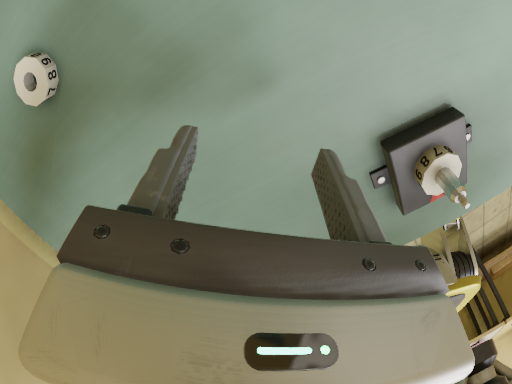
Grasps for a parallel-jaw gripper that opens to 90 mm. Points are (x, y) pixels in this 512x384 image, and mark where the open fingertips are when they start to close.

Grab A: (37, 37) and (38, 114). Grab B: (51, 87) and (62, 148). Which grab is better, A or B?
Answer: A

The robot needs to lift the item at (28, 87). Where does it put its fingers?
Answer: [[28, 45], [49, 109]]

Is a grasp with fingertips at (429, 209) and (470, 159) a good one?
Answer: Yes

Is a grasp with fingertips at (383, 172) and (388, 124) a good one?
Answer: No

